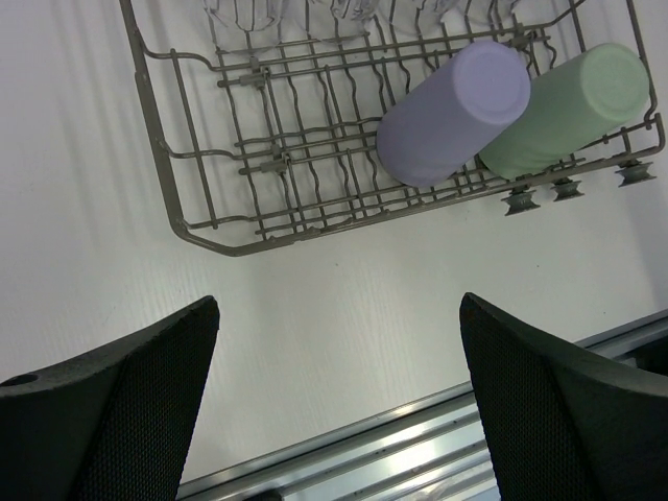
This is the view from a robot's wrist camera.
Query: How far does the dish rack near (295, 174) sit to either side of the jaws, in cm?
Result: left by 3.9
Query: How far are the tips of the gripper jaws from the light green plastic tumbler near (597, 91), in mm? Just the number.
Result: 272
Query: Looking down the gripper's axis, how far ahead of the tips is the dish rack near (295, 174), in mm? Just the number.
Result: 219
